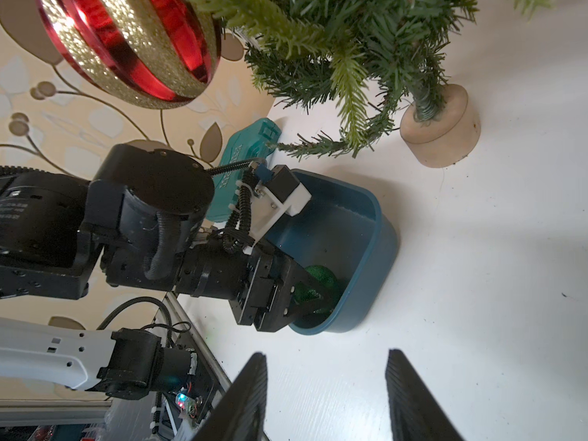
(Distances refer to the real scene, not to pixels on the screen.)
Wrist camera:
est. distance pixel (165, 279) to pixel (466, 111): 32.6 centimeters
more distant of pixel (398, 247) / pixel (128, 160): pixel (398, 247)
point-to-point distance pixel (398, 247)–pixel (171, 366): 43.3 centimeters
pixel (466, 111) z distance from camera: 25.0 centimeters
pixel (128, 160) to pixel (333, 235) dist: 26.3 centimeters
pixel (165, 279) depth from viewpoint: 24.0 centimeters
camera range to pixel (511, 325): 19.7 centimeters
